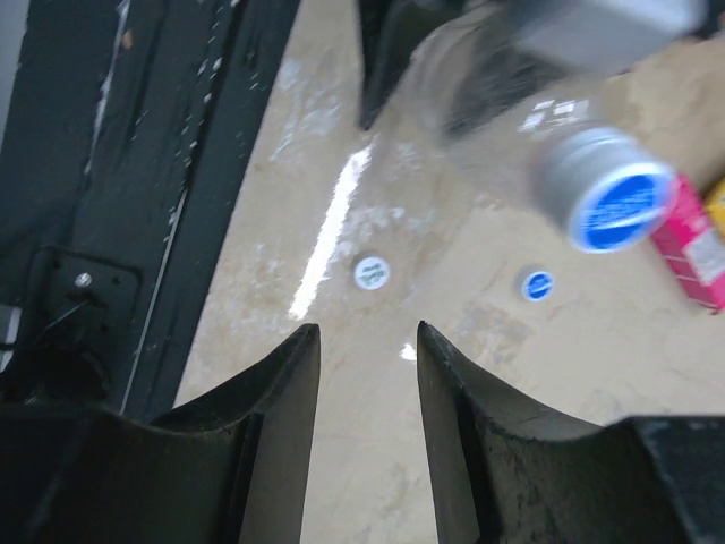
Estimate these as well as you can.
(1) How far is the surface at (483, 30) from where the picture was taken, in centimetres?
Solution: 15.1
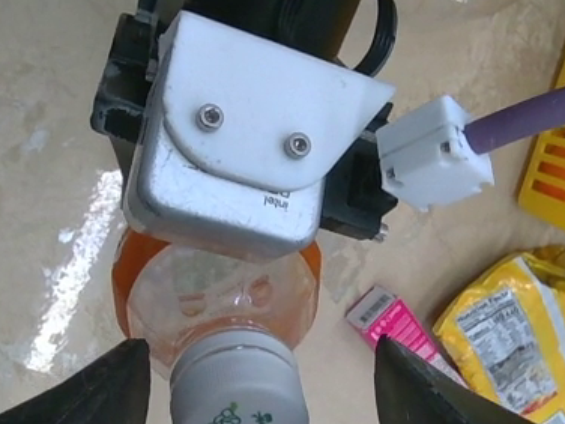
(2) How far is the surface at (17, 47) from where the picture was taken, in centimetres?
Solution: 33.4
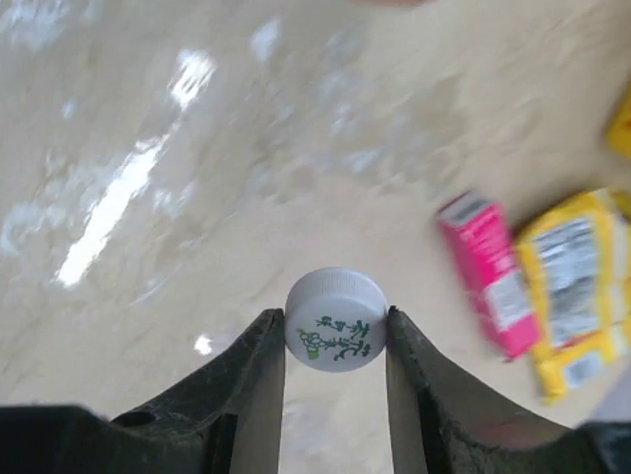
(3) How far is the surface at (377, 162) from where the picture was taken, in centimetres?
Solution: 37.1
